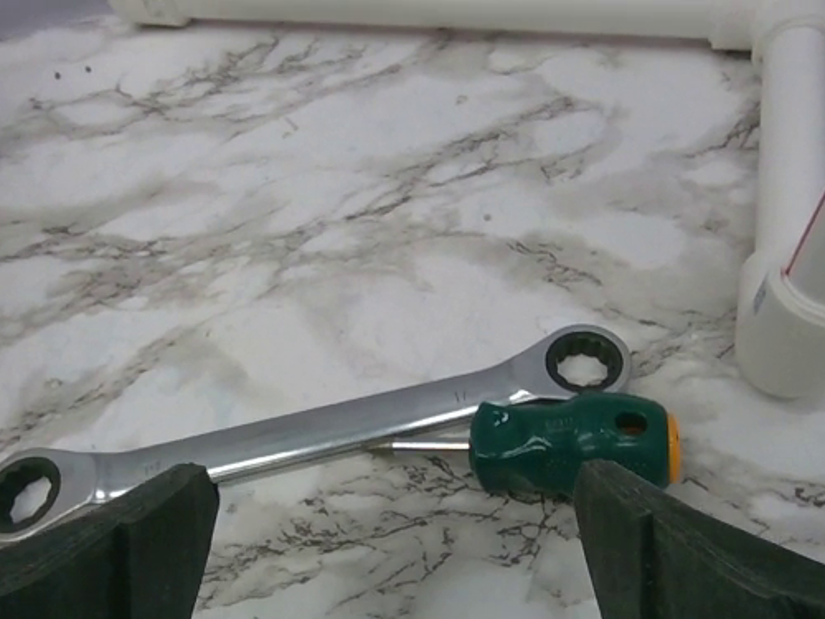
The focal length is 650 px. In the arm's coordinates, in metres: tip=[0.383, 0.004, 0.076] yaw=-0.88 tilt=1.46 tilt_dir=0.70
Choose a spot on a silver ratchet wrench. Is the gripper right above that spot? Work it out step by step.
Silver ratchet wrench: at (344, 428)
Spot straight below the gripper: (427, 571)
Offset right in the picture: about -0.028 m
Offset up in the picture: about 0.049 m
Picture right, in the arm's axes = (cos(yaw), sin(yaw)) = (cos(-0.88), sin(-0.88)) = (0.637, -0.771)
Picture up, in the arm's axes = (-sin(yaw), cos(yaw)) = (0.771, 0.637)
Move = offset right * picture right + offset up * picture up = -0.028 * (0.637, -0.771) + 0.049 * (0.771, 0.637) = (0.020, 0.053) m
Goal = tip + move = (0.383, 0.004) + (0.020, 0.053) = (0.403, 0.057) m
Length of the move = sqrt(0.020^2 + 0.053^2) = 0.057 m
Lined up (within 0.02 m)? 0.057 >= 0.02, so no
